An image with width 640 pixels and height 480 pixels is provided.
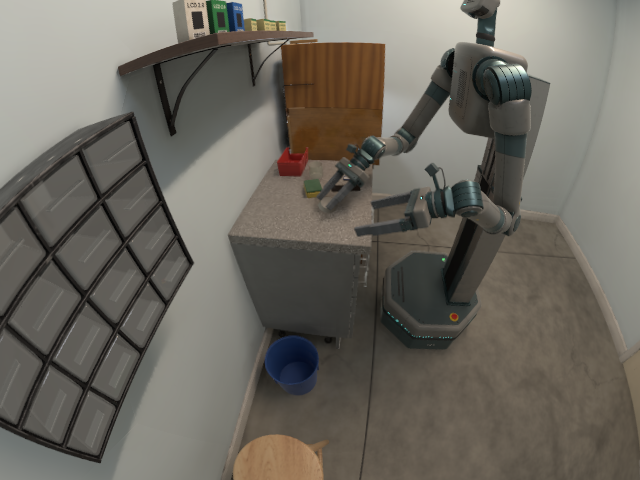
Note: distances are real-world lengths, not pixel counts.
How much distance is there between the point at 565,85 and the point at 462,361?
7.330 ft

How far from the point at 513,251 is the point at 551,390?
1194 millimetres

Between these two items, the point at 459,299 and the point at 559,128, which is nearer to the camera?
the point at 459,299

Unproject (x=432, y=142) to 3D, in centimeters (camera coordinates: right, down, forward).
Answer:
(89.1, -77.2, 192.8)

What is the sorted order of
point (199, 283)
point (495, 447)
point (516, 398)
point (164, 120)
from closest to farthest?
point (164, 120), point (199, 283), point (495, 447), point (516, 398)

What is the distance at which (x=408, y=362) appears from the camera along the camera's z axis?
131.5 cm

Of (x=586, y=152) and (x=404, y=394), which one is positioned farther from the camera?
(x=586, y=152)

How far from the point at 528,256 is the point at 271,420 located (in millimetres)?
2239

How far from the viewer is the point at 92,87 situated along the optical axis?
30.7cm

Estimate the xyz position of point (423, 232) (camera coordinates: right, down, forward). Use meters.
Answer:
(0.838, -0.061, 2.086)

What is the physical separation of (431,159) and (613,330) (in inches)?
83.53

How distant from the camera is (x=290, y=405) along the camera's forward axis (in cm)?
117.7

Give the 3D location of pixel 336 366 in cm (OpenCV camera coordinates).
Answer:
(8.8, 67.2, 133.2)

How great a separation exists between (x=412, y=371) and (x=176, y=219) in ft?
4.312

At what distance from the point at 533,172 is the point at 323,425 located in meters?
2.535

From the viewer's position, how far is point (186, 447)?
2.045 feet

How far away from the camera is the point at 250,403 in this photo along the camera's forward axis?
1164mm

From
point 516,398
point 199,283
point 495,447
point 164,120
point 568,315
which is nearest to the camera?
point 164,120

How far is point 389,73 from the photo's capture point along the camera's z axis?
1.635 metres

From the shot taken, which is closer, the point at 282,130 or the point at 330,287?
the point at 330,287

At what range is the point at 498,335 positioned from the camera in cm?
135.5

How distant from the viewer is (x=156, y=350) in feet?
1.831

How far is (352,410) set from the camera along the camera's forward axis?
1.146 m
